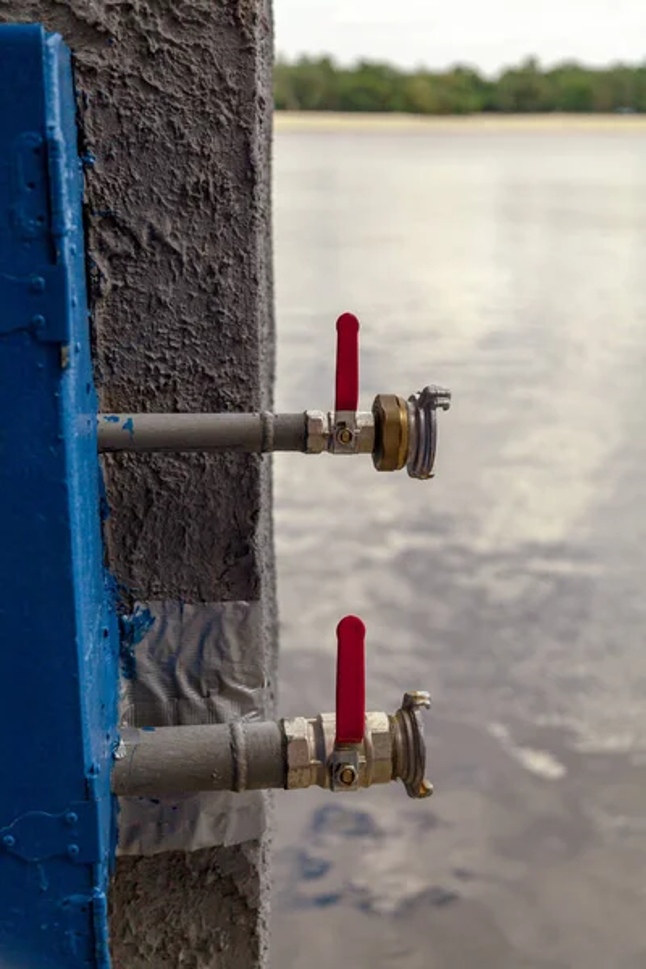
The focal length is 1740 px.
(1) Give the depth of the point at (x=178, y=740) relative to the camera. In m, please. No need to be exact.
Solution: approximately 1.21 metres
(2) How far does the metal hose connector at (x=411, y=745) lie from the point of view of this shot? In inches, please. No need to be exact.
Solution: approximately 48 inches
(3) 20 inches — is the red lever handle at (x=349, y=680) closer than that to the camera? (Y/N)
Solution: N
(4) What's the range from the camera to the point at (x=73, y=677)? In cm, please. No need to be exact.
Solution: approximately 113 centimetres
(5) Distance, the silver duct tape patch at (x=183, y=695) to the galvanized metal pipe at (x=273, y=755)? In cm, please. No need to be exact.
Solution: approximately 15 centimetres
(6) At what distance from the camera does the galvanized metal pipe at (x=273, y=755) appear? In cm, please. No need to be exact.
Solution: approximately 120 centimetres
